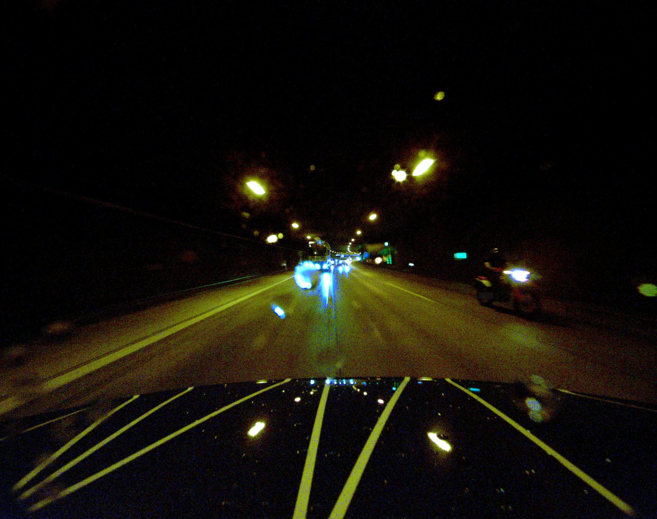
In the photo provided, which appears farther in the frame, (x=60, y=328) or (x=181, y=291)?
(x=181, y=291)

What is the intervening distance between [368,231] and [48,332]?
27339mm

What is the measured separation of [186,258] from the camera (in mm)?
12182

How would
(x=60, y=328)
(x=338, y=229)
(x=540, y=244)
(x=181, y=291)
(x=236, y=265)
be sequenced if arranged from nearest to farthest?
(x=60, y=328), (x=540, y=244), (x=181, y=291), (x=236, y=265), (x=338, y=229)

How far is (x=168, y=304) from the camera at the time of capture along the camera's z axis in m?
9.16

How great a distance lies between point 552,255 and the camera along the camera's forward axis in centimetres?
890

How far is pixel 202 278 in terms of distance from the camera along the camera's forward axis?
44.0 feet

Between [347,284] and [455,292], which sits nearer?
[455,292]

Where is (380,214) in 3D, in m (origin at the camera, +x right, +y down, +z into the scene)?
(3.94, -3.73, 17.89)

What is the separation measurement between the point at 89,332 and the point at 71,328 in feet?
1.31

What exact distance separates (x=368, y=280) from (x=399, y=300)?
882cm

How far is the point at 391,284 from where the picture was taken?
14371 millimetres

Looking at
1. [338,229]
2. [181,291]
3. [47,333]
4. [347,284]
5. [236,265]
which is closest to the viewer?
[47,333]

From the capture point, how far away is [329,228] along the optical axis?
24.8 metres

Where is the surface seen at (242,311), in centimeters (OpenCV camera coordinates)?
(-293, 166, 773)

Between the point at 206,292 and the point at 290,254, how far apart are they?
28.8 m

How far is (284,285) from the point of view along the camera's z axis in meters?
15.2

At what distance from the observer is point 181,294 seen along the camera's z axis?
37.5 ft

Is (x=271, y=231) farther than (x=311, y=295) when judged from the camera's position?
Yes

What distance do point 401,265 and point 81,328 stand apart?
27489mm

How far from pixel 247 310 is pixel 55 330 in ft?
14.9

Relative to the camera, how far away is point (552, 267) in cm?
887

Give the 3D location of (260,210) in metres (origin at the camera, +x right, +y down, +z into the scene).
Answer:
(-4.27, -3.22, 14.33)
